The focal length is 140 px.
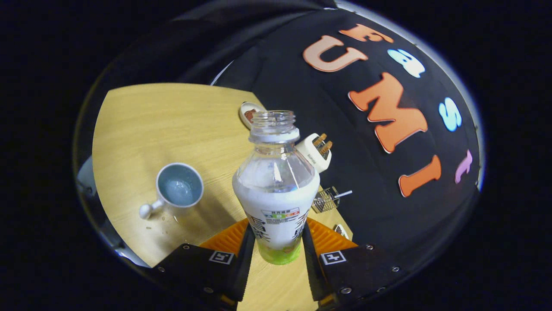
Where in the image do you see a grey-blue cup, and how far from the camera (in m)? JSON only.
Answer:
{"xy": [179, 186], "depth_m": 0.227}

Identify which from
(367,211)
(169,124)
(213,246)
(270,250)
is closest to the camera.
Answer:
(213,246)

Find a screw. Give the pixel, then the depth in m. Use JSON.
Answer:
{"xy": [344, 194], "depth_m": 0.514}

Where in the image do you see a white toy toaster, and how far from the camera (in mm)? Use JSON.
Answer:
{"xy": [317, 152], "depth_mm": 409}

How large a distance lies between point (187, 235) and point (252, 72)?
38.26 inches

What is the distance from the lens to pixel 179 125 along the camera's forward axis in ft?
1.04

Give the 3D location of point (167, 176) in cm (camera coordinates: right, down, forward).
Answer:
(-21.5, 3.4, 20.7)

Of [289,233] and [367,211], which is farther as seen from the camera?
[367,211]

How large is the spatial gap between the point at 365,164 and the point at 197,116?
70.4 cm

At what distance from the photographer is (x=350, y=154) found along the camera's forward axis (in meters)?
0.59

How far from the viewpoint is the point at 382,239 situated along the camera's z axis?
556mm

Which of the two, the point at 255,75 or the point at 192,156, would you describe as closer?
the point at 192,156

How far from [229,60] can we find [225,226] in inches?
42.89

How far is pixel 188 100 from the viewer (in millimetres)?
390

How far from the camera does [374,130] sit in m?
0.50

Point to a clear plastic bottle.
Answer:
(276, 190)

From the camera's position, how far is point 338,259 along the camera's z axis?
2.40 inches

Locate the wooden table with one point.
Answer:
(151, 121)

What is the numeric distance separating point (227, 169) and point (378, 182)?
634mm

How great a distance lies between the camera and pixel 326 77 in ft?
1.77

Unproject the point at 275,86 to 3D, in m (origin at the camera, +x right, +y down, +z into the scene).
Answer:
(-0.024, -0.483, 0.692)

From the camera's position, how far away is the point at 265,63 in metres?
0.68
